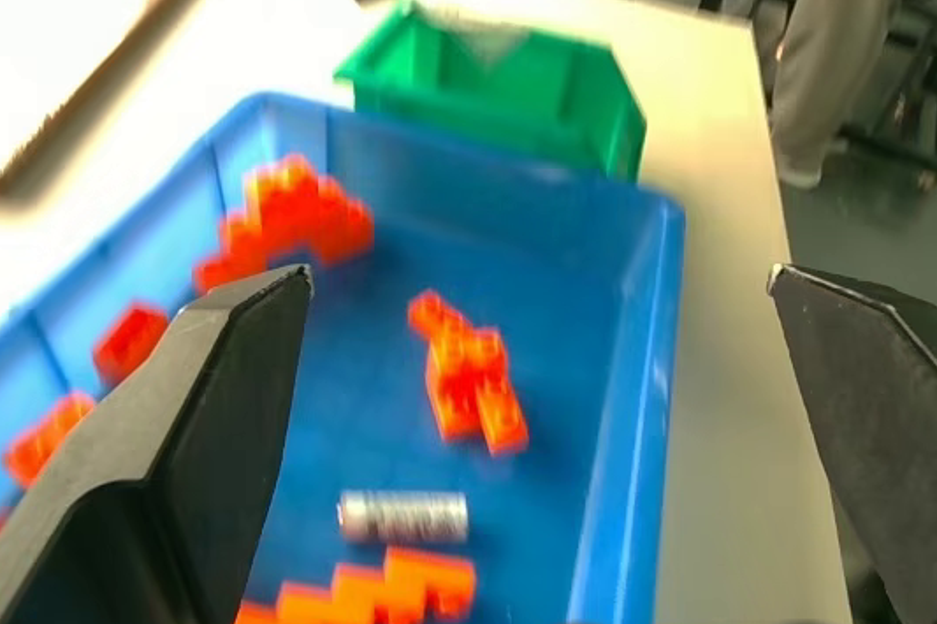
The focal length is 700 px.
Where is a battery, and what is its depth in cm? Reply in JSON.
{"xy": [401, 514], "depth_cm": 23.7}
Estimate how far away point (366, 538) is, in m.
0.238
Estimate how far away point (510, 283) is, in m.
0.334
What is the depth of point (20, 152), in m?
0.364
